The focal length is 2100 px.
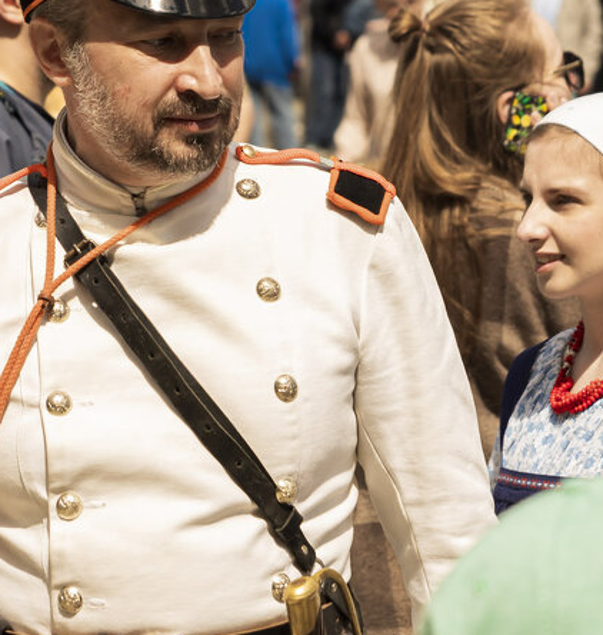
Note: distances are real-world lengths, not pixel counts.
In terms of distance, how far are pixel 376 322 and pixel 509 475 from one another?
75 cm

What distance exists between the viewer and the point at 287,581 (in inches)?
99.4

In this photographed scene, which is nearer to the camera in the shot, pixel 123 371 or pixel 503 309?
pixel 123 371

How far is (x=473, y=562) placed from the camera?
1.42 metres

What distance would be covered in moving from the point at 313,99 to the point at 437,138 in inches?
598

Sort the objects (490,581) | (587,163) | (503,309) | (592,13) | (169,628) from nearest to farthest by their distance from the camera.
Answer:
(490,581) → (169,628) → (587,163) → (503,309) → (592,13)

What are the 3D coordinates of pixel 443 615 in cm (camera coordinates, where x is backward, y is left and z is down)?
(-141, -10, 20)

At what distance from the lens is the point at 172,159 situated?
8.40 ft

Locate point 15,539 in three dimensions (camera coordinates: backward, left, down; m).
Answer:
(-2.54, 0.35, 0.27)

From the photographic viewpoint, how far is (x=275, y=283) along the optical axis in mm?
2599

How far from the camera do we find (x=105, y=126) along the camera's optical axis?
8.50 ft

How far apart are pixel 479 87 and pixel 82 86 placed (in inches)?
62.8

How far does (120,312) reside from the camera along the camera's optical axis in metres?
2.56

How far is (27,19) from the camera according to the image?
8.95 ft

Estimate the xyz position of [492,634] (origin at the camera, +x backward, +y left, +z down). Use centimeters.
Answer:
(-137, -12, 21)

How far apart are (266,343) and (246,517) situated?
21 centimetres

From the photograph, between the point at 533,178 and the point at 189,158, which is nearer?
the point at 189,158

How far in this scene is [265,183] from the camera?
2.70m

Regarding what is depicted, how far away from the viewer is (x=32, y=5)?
8.84 feet

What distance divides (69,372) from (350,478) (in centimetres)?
39

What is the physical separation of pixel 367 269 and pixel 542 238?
2.23 feet

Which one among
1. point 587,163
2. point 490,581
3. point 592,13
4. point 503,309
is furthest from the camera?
point 592,13

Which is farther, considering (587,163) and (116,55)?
(587,163)
